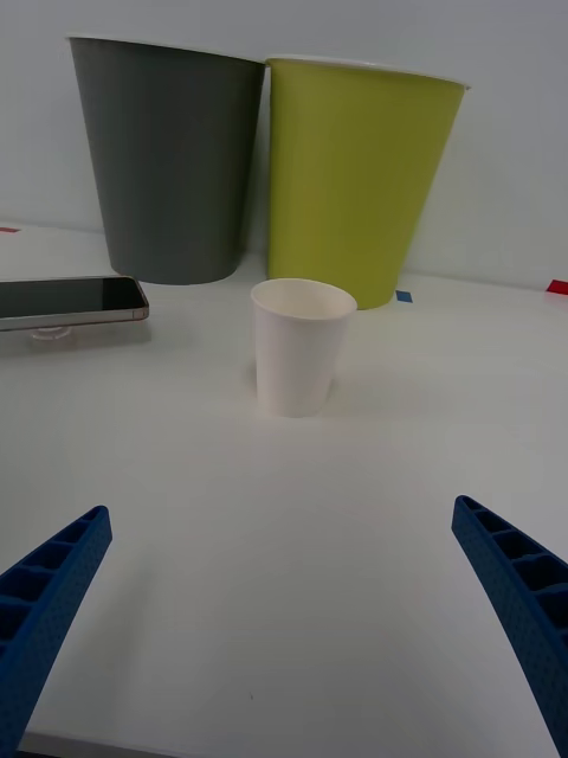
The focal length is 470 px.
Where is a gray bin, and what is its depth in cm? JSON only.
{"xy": [172, 167], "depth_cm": 46.0}
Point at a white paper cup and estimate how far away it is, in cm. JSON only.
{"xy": [301, 342], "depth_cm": 29.3}
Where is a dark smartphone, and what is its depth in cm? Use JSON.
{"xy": [65, 302], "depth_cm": 37.2}
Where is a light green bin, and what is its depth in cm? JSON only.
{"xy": [355, 179], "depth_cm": 44.1}
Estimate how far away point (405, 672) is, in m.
0.19
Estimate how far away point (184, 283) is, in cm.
53.9
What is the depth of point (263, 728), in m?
0.17
